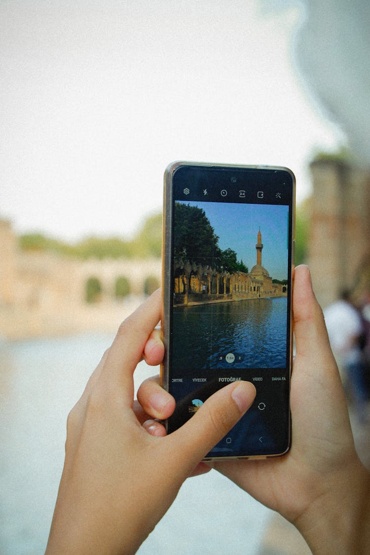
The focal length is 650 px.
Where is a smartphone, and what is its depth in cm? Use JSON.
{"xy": [230, 297], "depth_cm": 36.2}
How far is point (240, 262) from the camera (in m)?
0.364
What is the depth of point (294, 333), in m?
0.381
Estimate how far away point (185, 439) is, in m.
0.306
